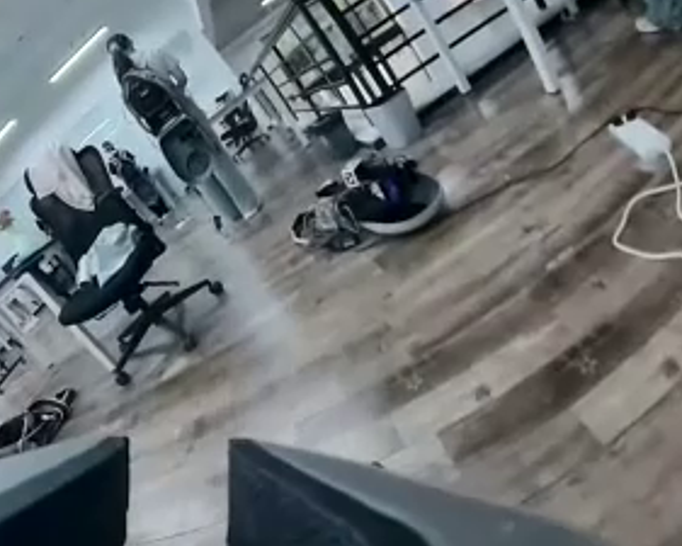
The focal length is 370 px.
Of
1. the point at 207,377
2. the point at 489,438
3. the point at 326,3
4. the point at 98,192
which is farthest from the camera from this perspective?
the point at 326,3

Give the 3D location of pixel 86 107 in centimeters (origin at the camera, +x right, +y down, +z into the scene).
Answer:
(-369.3, -263.8, 433.9)

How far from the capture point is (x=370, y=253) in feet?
4.63

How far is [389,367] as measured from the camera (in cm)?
94.6

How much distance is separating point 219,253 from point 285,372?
145.0 centimetres

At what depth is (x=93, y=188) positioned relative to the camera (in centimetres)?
150.2

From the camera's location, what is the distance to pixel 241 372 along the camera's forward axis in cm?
119.2

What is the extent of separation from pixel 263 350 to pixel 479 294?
685mm

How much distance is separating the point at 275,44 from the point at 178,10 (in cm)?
354.6

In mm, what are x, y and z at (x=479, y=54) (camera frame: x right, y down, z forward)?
(1020, -1403, 2397)

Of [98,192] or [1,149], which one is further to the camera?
[1,149]

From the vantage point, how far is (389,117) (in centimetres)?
201.9

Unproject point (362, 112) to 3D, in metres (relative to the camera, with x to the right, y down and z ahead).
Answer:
(0.193, -1.051, 2.442)

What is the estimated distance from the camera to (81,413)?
142.4 centimetres

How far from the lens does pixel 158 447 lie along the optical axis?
3.389 ft

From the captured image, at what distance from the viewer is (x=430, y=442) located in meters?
0.74

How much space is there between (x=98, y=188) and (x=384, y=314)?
4.813 feet

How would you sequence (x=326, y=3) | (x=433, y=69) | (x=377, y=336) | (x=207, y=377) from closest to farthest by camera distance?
(x=377, y=336), (x=207, y=377), (x=326, y=3), (x=433, y=69)

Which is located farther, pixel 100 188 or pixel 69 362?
pixel 69 362

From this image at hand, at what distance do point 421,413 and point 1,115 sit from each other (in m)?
6.58

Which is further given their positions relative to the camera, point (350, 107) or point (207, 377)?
point (350, 107)

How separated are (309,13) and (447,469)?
2.31 m

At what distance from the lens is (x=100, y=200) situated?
151.8 centimetres
